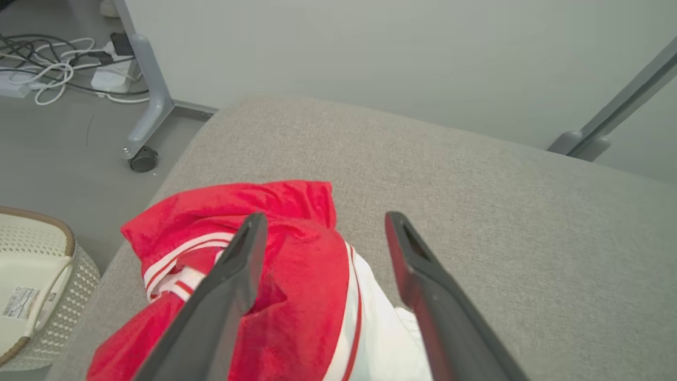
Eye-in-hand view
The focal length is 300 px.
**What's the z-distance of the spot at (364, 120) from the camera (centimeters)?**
37.8 cm

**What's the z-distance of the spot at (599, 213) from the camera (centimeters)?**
31.6 cm

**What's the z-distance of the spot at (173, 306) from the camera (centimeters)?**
17.2 cm

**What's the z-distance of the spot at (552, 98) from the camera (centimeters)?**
57.8 cm

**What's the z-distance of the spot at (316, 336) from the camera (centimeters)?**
14.2 cm

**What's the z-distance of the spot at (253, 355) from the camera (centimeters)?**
14.9 cm

